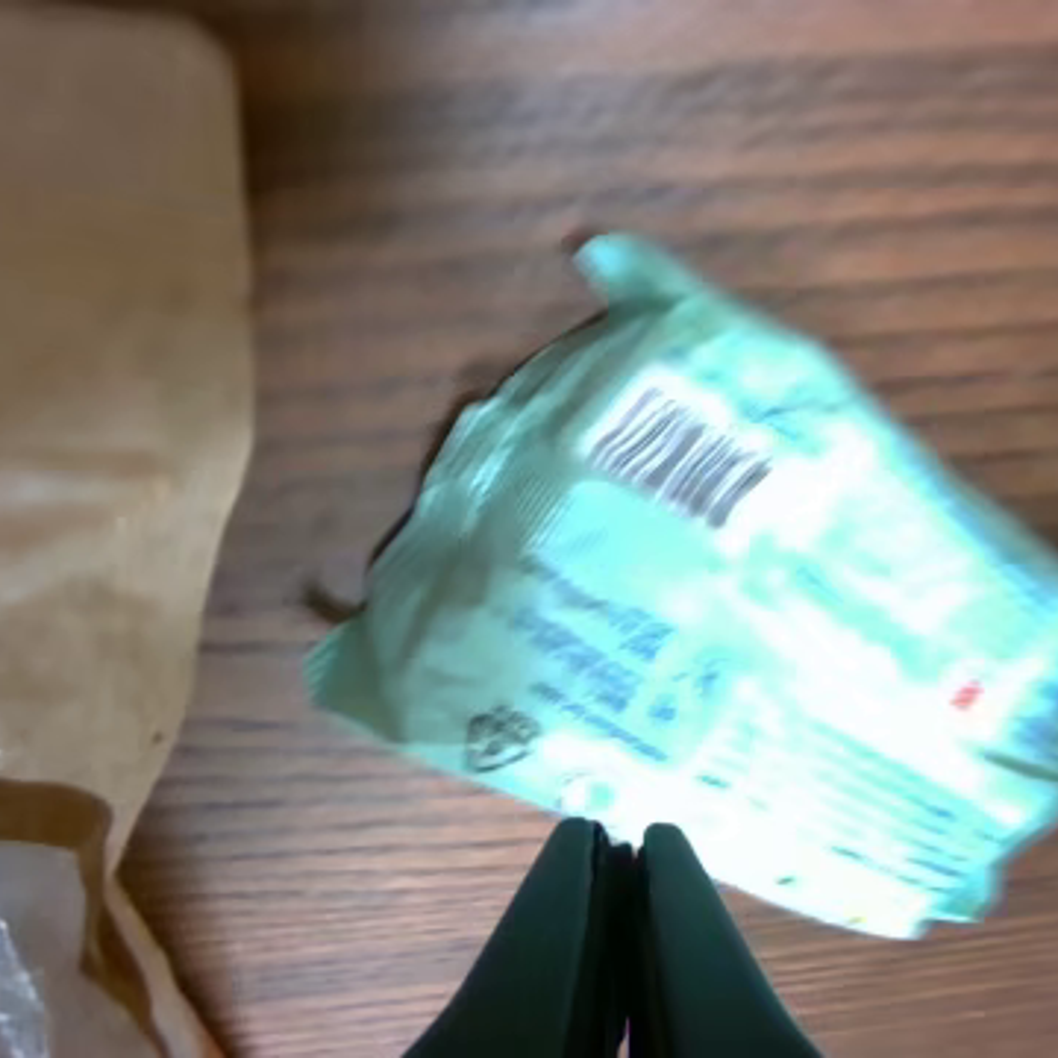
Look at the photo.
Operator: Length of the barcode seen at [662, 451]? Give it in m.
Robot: ~0.020 m
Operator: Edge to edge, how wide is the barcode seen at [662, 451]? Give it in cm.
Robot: ~1.1 cm
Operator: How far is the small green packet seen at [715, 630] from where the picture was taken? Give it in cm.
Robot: ~13.1 cm
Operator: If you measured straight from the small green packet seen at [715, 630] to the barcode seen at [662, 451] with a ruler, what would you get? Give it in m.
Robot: ~0.027 m
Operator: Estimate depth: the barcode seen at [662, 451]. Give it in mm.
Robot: ~122 mm
